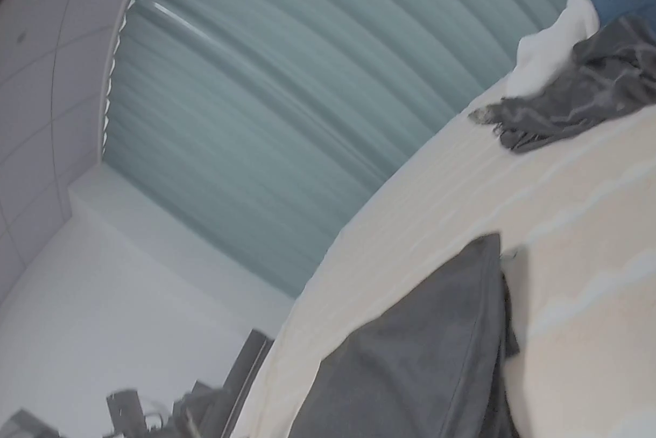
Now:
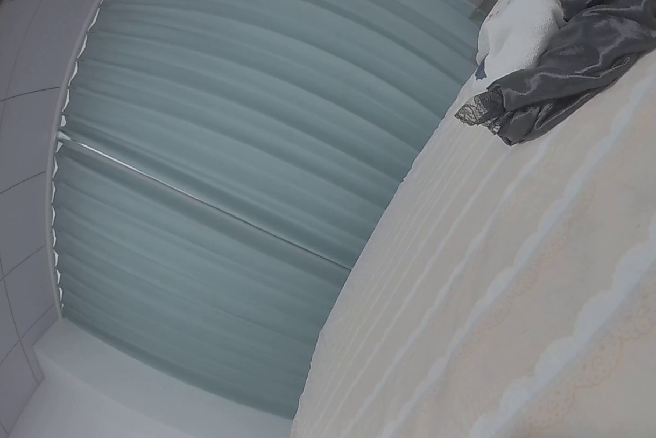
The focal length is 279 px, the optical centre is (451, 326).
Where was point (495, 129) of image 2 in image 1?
[497, 132]
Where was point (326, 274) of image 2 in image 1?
[361, 177]
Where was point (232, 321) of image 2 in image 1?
[263, 197]
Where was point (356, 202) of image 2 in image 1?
[408, 118]
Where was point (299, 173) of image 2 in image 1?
[361, 76]
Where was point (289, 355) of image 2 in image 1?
[308, 241]
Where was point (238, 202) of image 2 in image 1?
[296, 89]
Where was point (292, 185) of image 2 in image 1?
[352, 86]
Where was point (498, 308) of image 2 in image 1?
[427, 269]
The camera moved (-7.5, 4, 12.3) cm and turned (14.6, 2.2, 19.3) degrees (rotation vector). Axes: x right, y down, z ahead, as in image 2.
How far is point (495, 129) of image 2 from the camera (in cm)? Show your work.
Same point in image 1: (497, 132)
Lens distortion: too large to triangulate
Depth ≈ 26.4 cm
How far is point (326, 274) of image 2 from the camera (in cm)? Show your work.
Same point in image 1: (361, 177)
Lens distortion: too large to triangulate
Depth ≈ 161.0 cm
